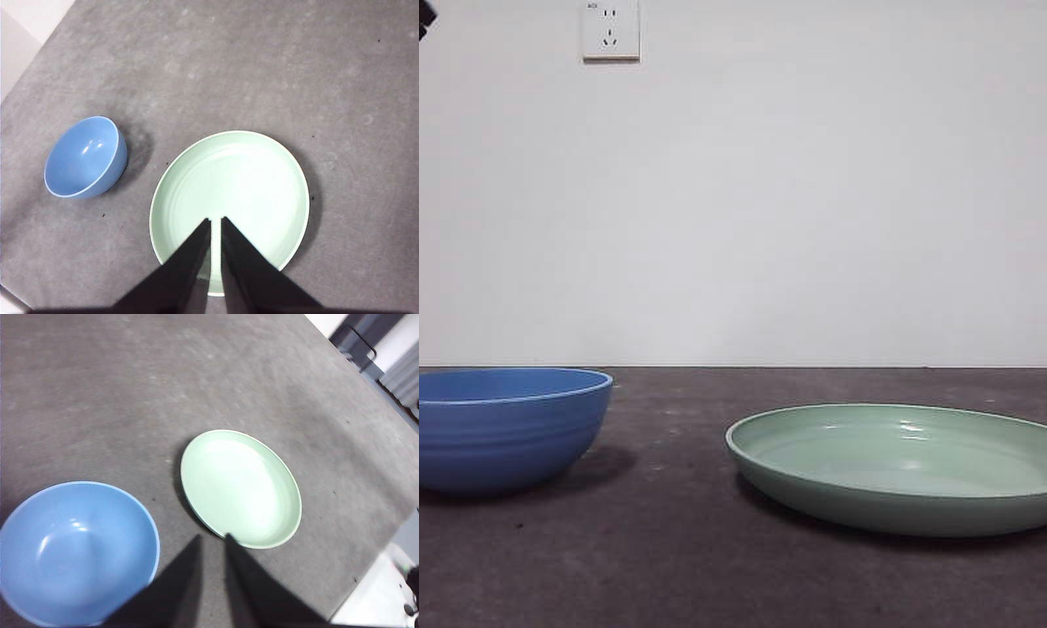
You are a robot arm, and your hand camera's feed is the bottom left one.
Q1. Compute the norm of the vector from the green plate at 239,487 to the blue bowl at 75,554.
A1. about 24.6 centimetres

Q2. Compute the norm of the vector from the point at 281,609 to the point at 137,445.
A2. about 38.5 centimetres

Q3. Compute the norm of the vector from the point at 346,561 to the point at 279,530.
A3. about 13.2 centimetres

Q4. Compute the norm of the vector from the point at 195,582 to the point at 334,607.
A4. about 39.7 centimetres

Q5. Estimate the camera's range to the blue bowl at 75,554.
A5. about 31.3 centimetres

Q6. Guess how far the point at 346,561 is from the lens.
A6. about 47.9 centimetres

